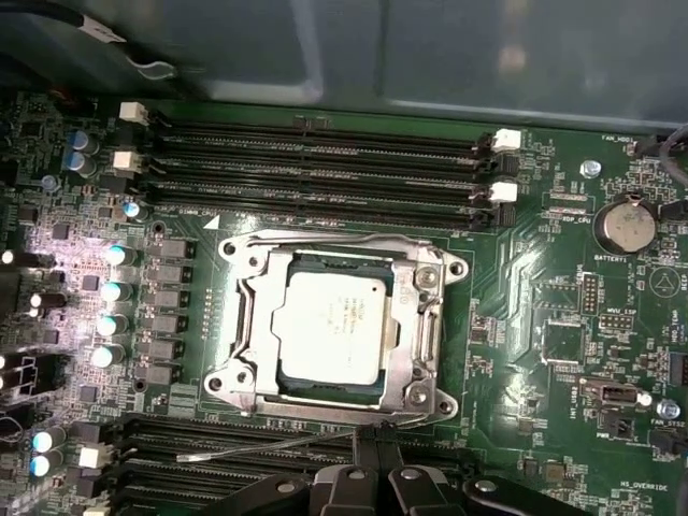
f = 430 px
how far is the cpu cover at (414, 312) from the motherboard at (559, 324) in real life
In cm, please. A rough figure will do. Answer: ~6 cm
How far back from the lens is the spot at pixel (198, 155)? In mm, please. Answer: ~179 mm
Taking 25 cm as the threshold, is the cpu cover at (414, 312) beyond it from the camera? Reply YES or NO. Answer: NO
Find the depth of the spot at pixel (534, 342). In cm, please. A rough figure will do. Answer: ~17 cm
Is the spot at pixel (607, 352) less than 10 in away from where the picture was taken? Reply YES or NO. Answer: YES
